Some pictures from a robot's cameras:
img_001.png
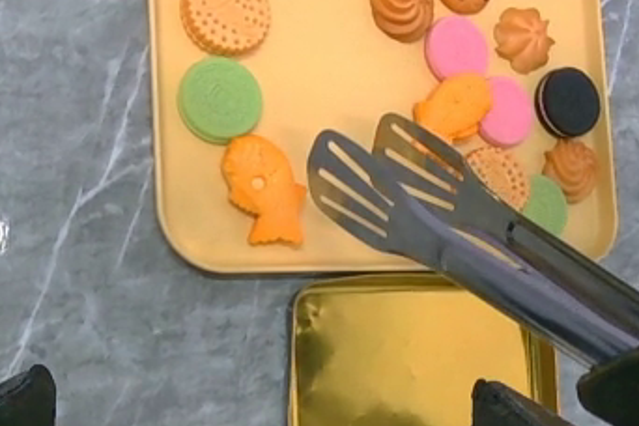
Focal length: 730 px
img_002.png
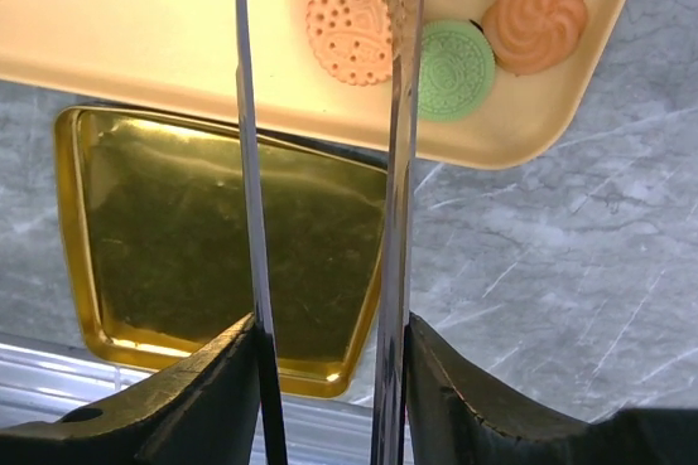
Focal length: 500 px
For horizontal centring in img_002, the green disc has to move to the left.
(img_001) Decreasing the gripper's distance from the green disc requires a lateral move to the left.
